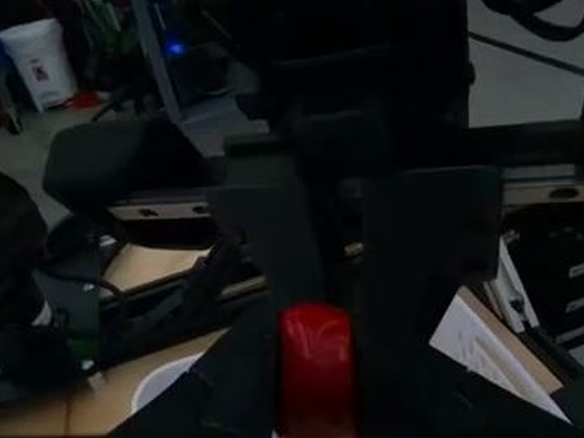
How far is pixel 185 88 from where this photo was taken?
2.578m

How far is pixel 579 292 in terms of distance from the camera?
53.2 centimetres

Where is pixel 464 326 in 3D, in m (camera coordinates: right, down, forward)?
(0.097, 0.061, 0.302)

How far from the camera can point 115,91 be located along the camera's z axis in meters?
3.541

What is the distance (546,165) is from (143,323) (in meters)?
0.364

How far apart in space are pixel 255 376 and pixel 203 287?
35.5 cm

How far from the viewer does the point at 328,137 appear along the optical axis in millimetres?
134

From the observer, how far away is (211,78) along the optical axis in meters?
2.674

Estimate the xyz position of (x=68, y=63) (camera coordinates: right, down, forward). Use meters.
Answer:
(-1.643, -1.139, 3.849)

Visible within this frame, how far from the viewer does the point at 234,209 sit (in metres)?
0.137

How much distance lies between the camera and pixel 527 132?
0.448ft

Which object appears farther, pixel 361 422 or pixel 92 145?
pixel 92 145

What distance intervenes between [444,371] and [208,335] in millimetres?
388

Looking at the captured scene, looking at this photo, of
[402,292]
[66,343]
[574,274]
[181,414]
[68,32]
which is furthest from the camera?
[68,32]

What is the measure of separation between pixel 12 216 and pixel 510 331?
0.371 metres

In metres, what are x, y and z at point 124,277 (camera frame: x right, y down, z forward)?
(-0.172, 0.060, 0.533)

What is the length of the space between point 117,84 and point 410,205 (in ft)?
11.798

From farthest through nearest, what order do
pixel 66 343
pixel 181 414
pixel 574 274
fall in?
1. pixel 574 274
2. pixel 66 343
3. pixel 181 414

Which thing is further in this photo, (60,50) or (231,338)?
(60,50)

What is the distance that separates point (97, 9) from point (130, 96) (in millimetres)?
824

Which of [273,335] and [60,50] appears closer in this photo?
[273,335]

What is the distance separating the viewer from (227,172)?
0.142 metres

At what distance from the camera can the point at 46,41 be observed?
146.45 inches
